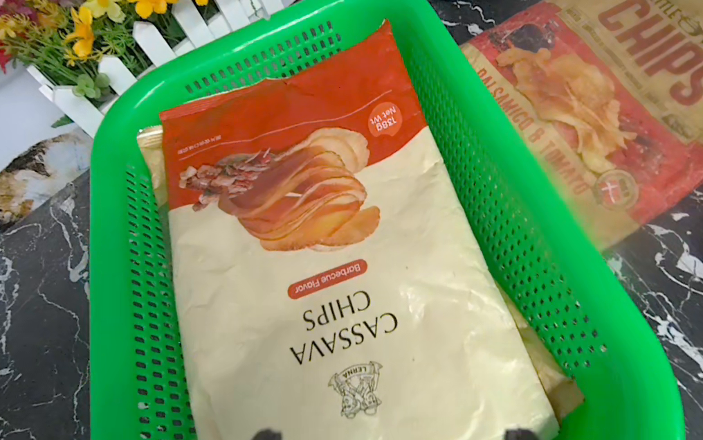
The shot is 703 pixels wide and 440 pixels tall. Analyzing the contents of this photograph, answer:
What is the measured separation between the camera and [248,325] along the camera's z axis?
278mm

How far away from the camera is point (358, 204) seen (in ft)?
0.970

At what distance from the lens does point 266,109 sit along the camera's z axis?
1.144 feet

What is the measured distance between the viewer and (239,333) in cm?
27.7

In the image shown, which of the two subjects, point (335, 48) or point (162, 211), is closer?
point (162, 211)

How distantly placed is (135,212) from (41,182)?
23.9 centimetres

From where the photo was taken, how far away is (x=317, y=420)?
0.255 metres

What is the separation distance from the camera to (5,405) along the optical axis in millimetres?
397

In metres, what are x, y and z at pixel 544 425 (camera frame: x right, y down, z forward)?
(0.097, 0.096, 0.230)

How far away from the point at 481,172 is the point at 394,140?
6.6 centimetres

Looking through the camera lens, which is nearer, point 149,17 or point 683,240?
point 683,240

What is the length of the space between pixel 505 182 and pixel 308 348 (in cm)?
14.1

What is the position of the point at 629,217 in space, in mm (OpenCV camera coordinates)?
(192, -2, 303)

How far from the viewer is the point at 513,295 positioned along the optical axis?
27.5cm

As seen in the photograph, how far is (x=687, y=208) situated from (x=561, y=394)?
0.566 feet

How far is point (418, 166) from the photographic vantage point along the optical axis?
0.988ft

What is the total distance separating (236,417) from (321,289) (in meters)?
0.075

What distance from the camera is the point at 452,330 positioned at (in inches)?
10.00

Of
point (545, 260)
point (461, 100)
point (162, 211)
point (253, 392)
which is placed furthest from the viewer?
point (162, 211)

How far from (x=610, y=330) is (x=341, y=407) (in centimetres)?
14.0

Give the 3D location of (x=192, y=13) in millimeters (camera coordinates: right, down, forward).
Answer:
(-123, -153, 372)

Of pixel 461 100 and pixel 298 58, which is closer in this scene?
pixel 461 100

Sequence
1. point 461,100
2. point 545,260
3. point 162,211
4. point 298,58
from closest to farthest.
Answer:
point 545,260
point 461,100
point 162,211
point 298,58
